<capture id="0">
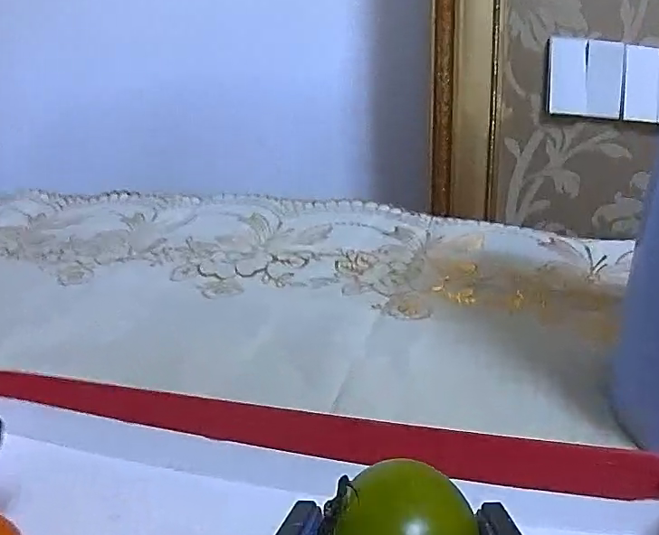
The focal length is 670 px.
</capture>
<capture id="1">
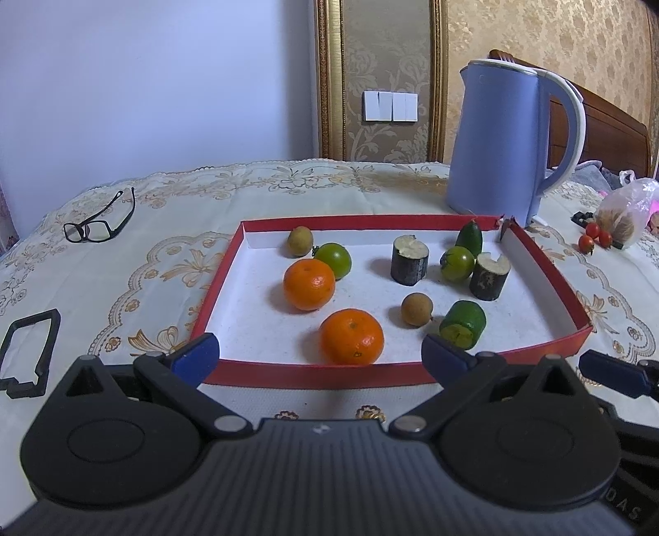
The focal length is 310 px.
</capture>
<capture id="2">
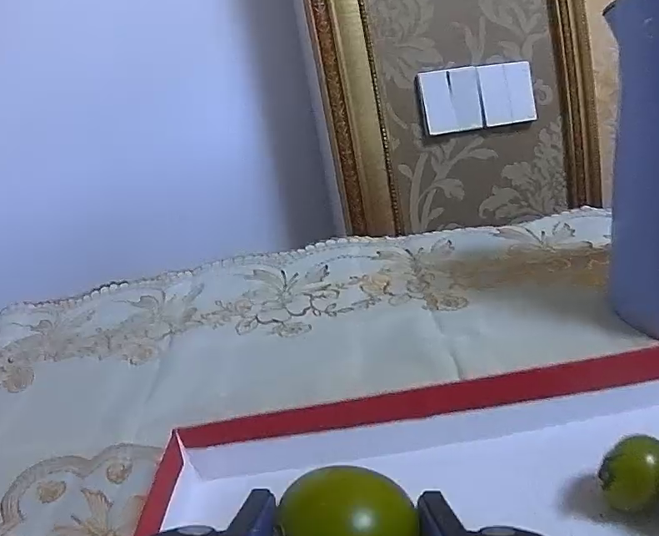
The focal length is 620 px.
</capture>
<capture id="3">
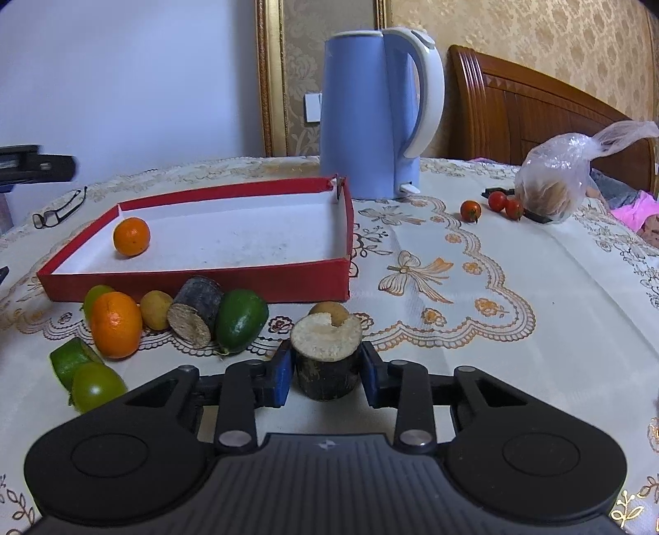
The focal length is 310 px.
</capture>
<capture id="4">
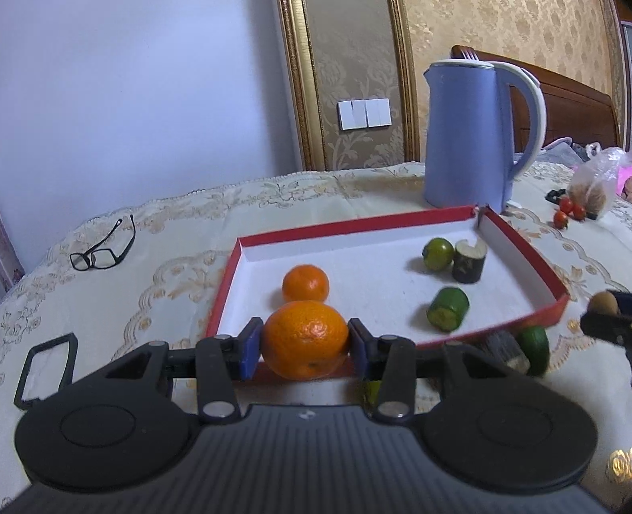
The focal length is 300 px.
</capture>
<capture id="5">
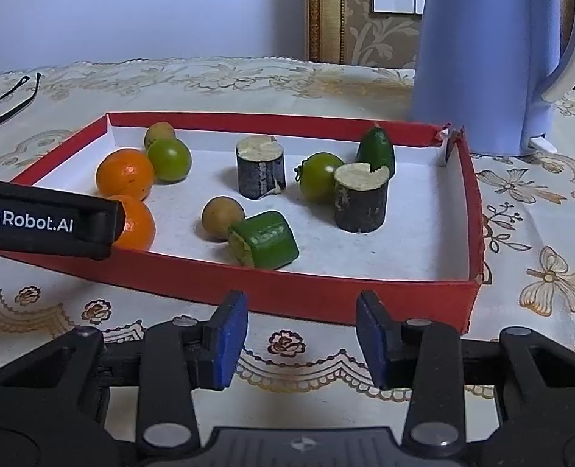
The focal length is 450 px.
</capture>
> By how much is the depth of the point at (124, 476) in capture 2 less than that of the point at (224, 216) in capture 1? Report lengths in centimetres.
8.3 cm
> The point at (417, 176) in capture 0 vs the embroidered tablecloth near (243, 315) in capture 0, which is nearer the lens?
the embroidered tablecloth near (243, 315) in capture 0
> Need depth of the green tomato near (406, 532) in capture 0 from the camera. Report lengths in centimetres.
about 11.9 cm
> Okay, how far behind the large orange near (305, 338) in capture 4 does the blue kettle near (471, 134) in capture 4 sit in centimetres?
about 22.4 cm
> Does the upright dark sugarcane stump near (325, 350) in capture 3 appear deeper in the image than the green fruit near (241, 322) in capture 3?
no
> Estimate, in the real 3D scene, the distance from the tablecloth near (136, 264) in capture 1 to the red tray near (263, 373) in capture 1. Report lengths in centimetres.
about 24.5 cm
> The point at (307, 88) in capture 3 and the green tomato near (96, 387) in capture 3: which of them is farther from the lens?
the point at (307, 88) in capture 3
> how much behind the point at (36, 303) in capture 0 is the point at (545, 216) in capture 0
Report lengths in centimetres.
about 34.8 cm
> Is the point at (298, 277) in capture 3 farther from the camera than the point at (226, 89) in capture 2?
no
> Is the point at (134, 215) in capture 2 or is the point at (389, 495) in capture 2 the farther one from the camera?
the point at (134, 215) in capture 2
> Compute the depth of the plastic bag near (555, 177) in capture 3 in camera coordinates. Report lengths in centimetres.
about 28.6 cm
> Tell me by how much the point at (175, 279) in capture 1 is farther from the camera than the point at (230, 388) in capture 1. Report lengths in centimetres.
about 10.4 cm
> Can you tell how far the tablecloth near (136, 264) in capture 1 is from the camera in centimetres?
about 32.5 cm
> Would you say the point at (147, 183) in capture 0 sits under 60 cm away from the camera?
no
